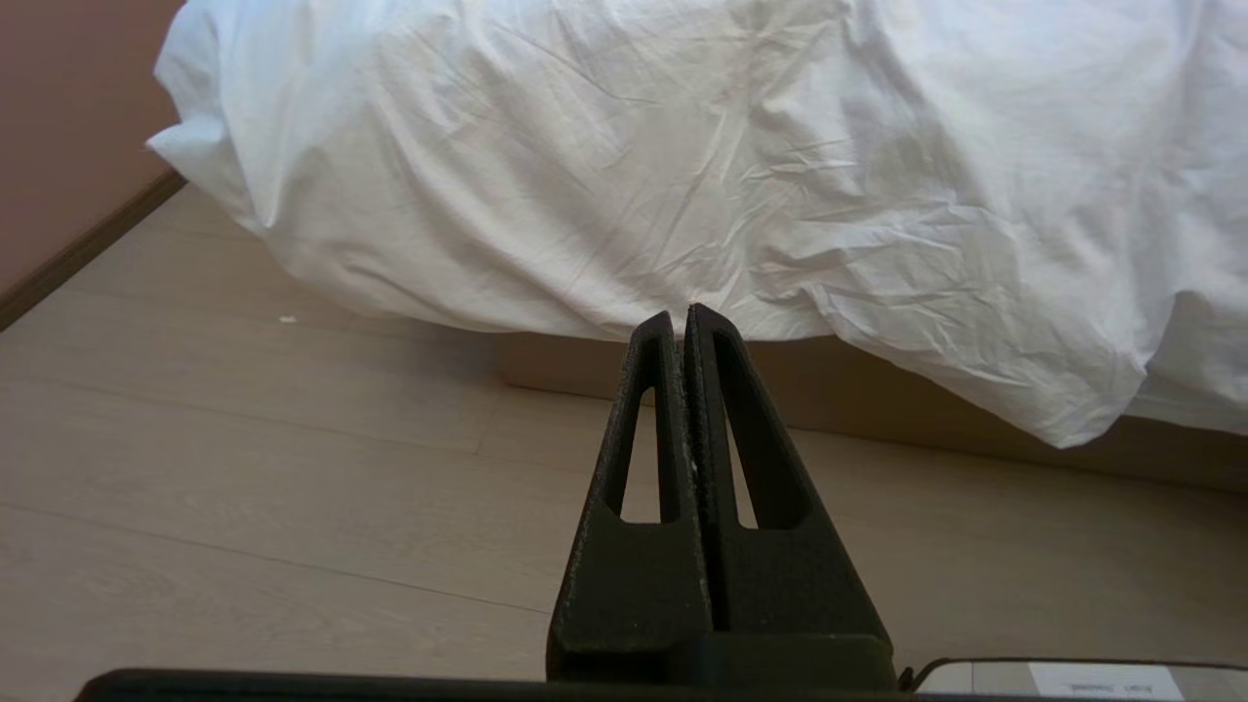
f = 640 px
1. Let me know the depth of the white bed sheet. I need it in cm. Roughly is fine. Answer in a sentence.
Its depth is about 46 cm.
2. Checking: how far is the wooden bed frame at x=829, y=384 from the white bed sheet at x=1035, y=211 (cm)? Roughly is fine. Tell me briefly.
About 42 cm, straight-line.
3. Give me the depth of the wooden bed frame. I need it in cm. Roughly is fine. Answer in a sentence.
It's about 85 cm away.
